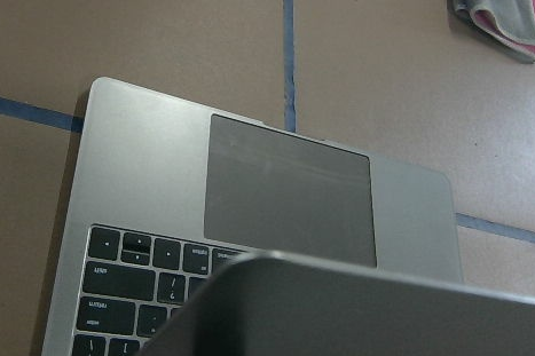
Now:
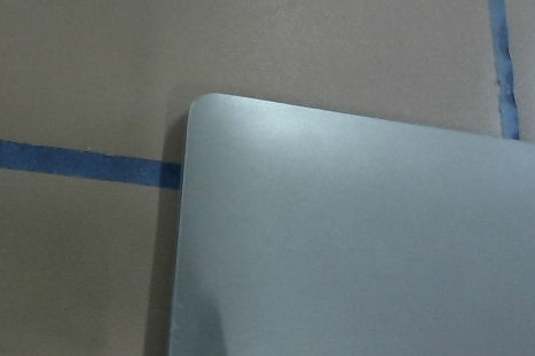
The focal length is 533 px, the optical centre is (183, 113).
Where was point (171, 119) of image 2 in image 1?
[81, 92]
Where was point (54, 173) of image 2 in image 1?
[4, 114]
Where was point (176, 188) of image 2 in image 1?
[80, 132]
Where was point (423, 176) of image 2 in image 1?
[232, 143]
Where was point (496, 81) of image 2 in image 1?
[284, 96]
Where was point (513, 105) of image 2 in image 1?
[293, 111]
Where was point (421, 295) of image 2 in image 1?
[225, 210]
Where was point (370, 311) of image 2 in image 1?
[193, 215]
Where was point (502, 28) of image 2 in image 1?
[291, 66]
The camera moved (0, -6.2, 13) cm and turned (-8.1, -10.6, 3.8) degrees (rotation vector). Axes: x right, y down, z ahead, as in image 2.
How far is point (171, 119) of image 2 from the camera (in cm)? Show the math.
Same point in image 1: (81, 92)
Lens distortion: small
With the camera's turn undone = (81, 92) rotated by (8.1, 10.6, -3.8) degrees = (176, 20)
Disparity in y = 20 - 119 = -99 px
Pixels from centre = 20 - 113 = -93 px
Depth = (focal length * move down - pixels from centre * move ahead) / disparity = (533 * (-6.2) - (-93) * 13) / (-99) = (-3304.6 - (-1209)) / (-99) = -2095.6 / (-99) = 21.2 cm
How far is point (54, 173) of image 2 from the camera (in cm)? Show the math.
Same point in image 1: (4, 114)
Lens distortion: small
With the camera's turn undone = (4, 114) rotated by (8.1, 10.6, -3.8) degrees = (105, 48)
Disparity in y = 48 - 173 = -125 px
Pixels from centre = 48 - 113 = -65 px
Depth = (focal length * move down - pixels from centre * move ahead) / disparity = (533 * (-6.2) - (-65) * 13) / (-125) = (-3304.6 - (-845)) / (-125) = -2459.6 / (-125) = 19.7 cm
